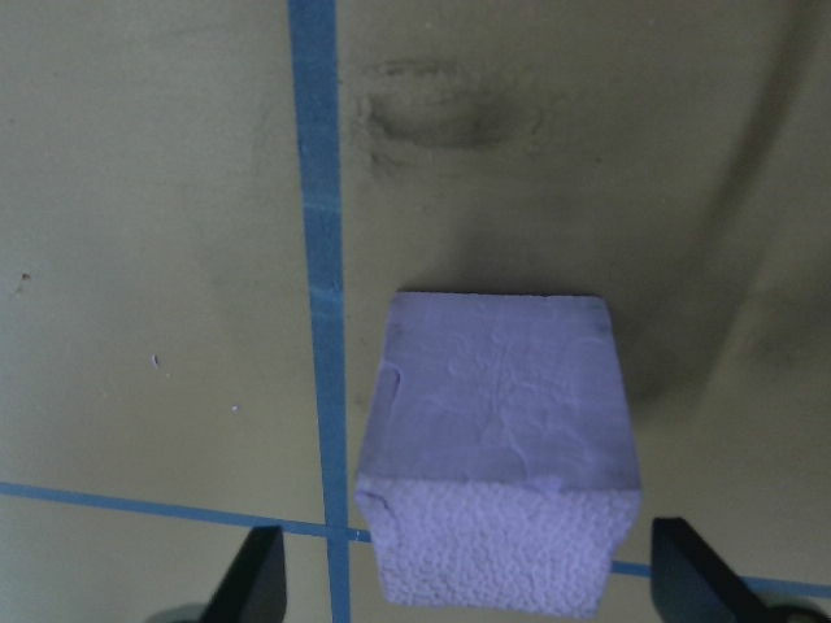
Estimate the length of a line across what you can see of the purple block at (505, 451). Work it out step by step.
Physical size ≈ 5.8 cm
Opposite edges: (362, 441), (637, 461)
Size in pixels = √((637 − 362)² + (461 − 441)²) = 276 px
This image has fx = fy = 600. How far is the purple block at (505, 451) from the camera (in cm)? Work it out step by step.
Depth = focal length × physical size ÷ size in pixels = 600 × 5.8 ÷ 276 = 12.6 cm
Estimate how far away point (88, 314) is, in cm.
19.3
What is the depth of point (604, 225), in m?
0.15
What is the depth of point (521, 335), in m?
0.15
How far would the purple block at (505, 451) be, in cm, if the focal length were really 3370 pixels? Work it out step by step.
Depth = focal length × physical size ÷ size in pixels = 3370 × 5.8 ÷ 276 = 70.8 cm
